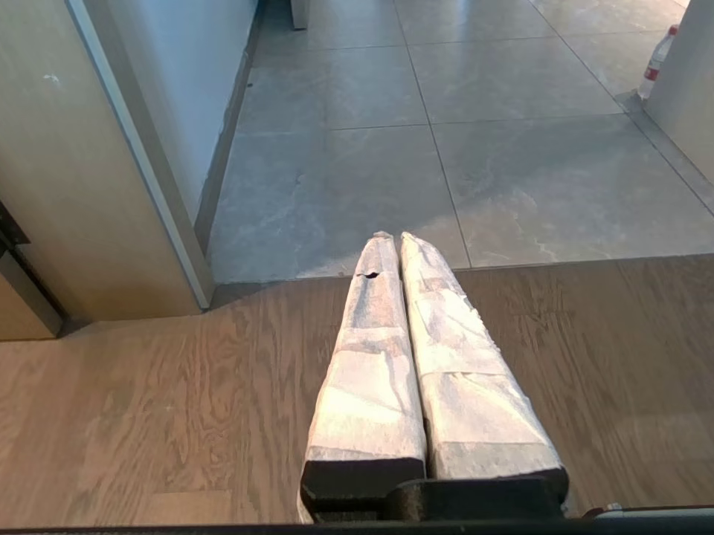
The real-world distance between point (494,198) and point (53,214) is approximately 0.95 m.
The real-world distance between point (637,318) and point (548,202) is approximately 0.37 m.
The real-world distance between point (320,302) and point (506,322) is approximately 0.37 m.
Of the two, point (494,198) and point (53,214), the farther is point (494,198).
